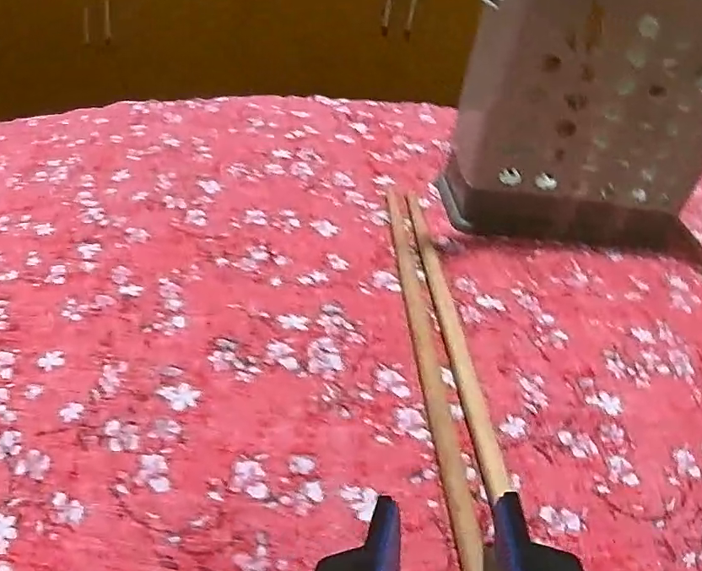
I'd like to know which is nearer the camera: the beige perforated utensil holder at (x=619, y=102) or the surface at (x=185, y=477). The surface at (x=185, y=477).
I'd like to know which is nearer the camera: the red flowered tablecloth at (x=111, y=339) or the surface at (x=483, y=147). The red flowered tablecloth at (x=111, y=339).
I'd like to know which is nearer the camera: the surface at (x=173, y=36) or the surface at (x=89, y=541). The surface at (x=89, y=541).
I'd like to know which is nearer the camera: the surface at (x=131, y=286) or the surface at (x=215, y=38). The surface at (x=131, y=286).
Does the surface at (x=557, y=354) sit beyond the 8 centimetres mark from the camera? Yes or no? Yes.
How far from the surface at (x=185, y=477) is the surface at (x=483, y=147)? About 17.5 centimetres.
